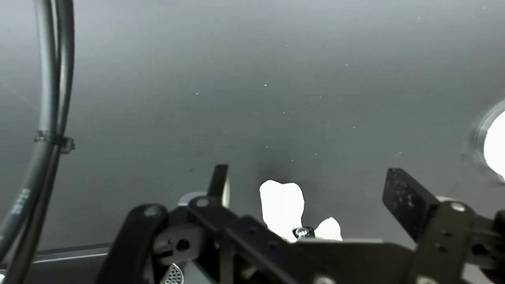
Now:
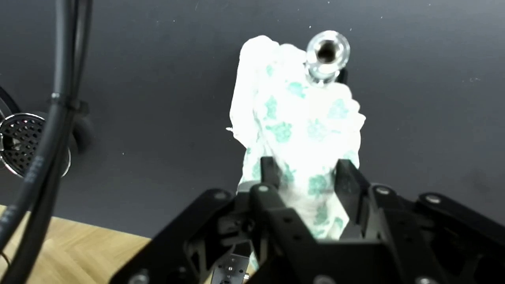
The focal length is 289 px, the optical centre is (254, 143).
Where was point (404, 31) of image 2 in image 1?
[346, 143]
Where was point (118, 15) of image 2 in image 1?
[186, 190]
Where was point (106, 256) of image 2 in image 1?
out of view
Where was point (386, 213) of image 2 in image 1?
on the gripper
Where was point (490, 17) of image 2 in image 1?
[391, 120]
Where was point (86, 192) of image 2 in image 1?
out of view
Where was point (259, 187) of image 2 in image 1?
on the gripper
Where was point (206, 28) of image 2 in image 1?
[235, 180]
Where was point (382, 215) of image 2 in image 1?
on the gripper
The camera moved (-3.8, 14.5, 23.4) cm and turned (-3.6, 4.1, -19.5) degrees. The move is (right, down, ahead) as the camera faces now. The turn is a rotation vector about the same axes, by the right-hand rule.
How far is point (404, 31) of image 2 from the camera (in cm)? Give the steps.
Match in image 1: (346, 143)
Lens distortion: small
Corrected for the turn = (346, 143) rotated by (3.6, -4.1, 19.5) degrees = (322, 152)
Shift in y = 152 - 31 = 121 px
Pixels from centre = 152 - 143 = 9 px
Depth = (focal length * move down - pixels from centre * move ahead) / shift = (289 * 14.5 - 9 * 23.4) / 121 = (4190.5 - 210.6) / 121 = 3979.9 / 121 = 32.9 cm
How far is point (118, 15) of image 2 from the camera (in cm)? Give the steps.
Match in image 1: (186, 190)
Lens distortion: small
Corrected for the turn = (186, 190) rotated by (3.6, -4.1, 19.5) degrees = (156, 143)
Shift in y = 143 - 15 = 128 px
Pixels from centre = 143 - 143 = 0 px
Depth = (focal length * move down - pixels from centre * move ahead) / shift = (289 * 14.5 - 0 * 23.4) / 128 = (4190.5 - 0) / 128 = 4190.5 / 128 = 32.7 cm
